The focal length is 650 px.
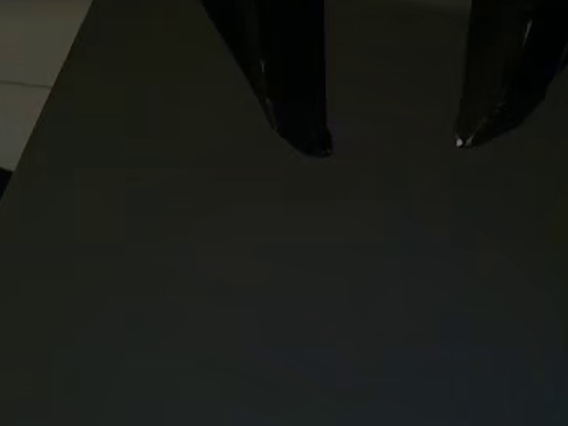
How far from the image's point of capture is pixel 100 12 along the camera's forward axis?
705 mm

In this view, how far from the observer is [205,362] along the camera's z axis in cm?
43.9

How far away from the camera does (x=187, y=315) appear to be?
1.514ft

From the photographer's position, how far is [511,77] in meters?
0.09

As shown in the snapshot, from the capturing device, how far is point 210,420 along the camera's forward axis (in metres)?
0.41

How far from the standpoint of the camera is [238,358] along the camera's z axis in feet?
1.45

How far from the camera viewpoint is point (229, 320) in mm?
462
